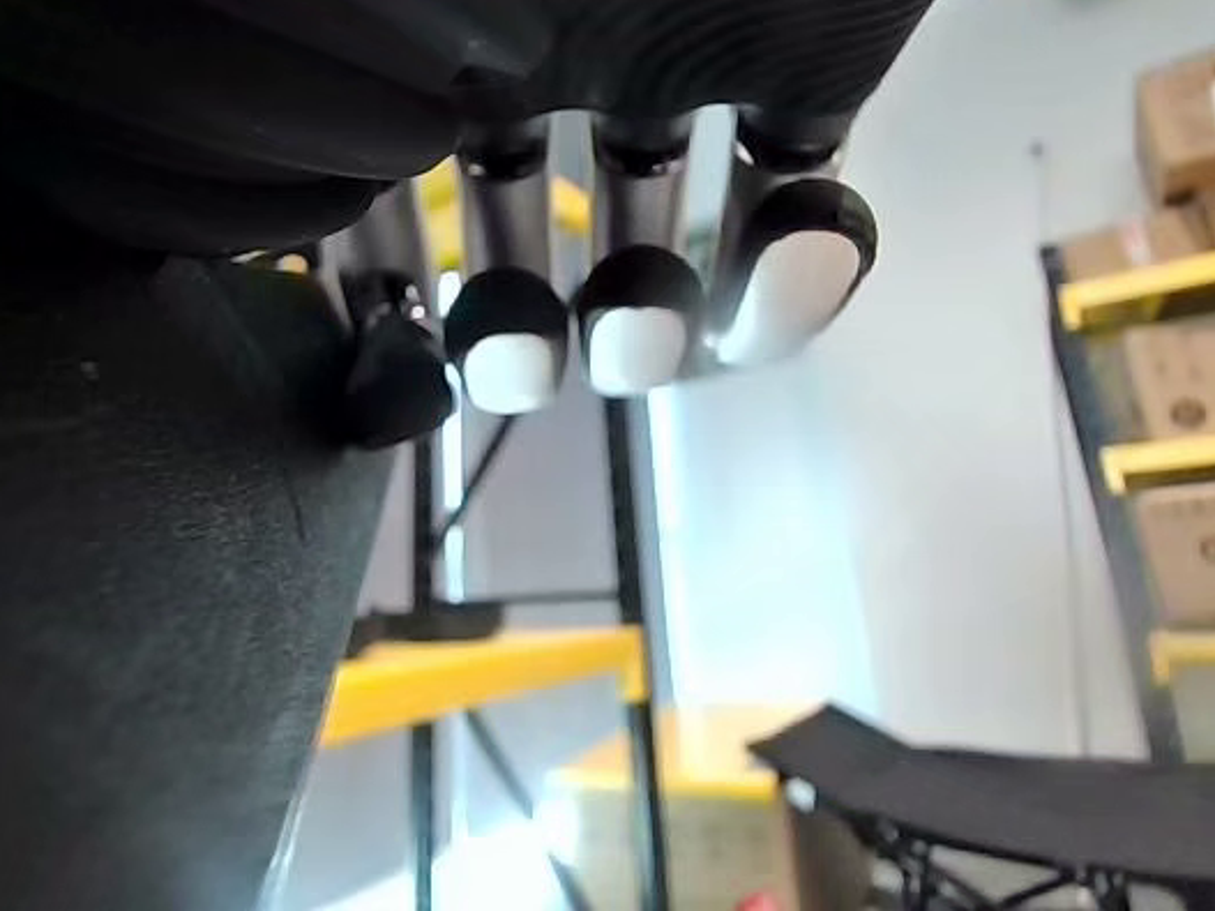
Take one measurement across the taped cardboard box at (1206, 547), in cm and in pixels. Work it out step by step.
Actual size ≈ 22.2 cm
Opposite edges: (1206, 483), (1206, 626)
Size in the image = 626 - 483 = 143 px
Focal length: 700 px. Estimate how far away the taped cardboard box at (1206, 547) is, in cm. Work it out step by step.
Depth = focal length * actual size / size in the image = 700 * 22.2 / 143 = 108.7 cm
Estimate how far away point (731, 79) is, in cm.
7.9
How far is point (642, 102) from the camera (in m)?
0.08
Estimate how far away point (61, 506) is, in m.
0.07
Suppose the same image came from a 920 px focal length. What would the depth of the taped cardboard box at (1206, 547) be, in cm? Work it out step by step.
Depth = focal length * actual size / size in the image = 920 * 22.2 / 143 = 142.8 cm
